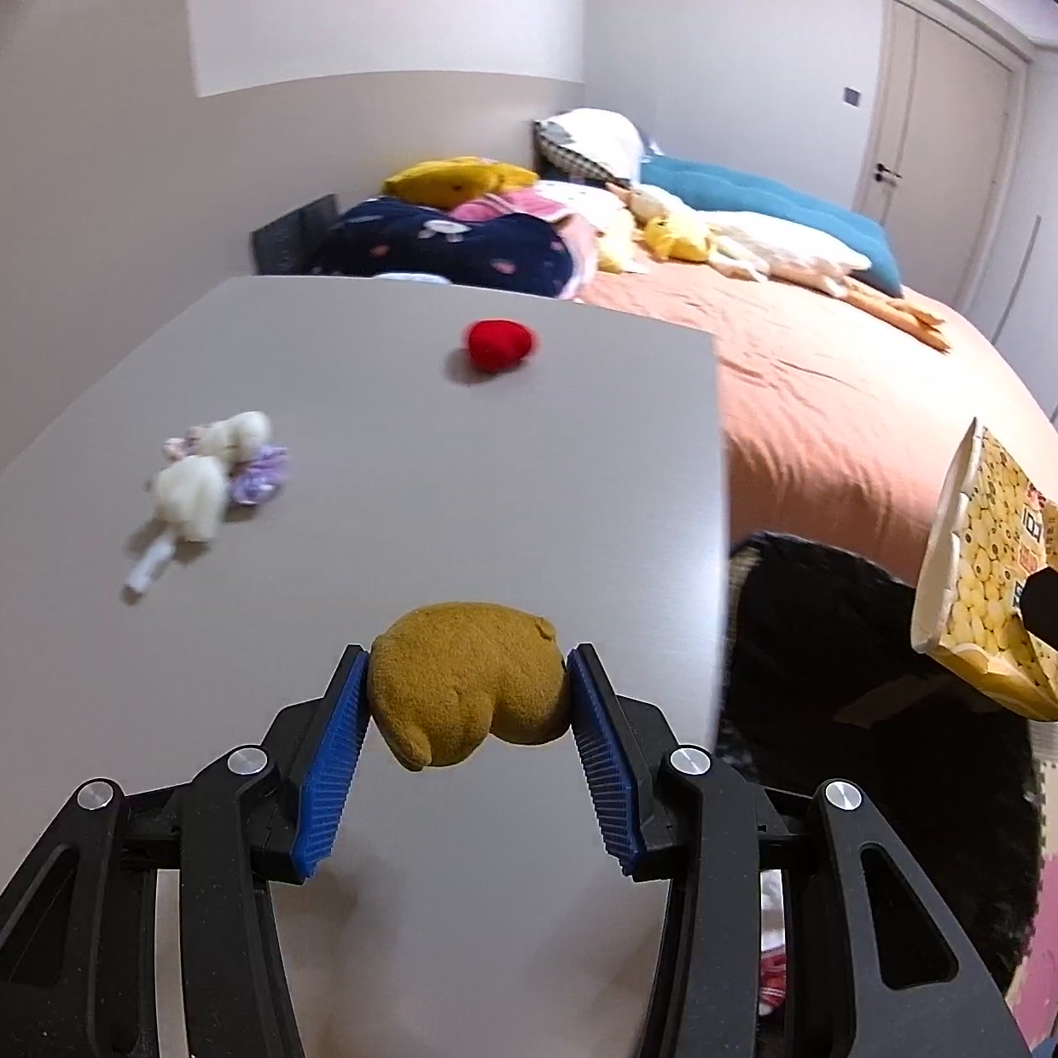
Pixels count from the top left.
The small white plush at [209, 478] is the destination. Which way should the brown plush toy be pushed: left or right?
left
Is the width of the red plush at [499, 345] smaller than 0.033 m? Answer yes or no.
no
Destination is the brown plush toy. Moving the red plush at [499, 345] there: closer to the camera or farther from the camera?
closer
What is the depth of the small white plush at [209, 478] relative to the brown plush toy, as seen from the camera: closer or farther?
farther
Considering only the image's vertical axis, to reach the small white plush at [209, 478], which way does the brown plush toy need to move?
up
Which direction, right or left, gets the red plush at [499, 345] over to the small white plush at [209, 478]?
left
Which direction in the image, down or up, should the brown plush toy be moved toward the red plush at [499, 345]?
up
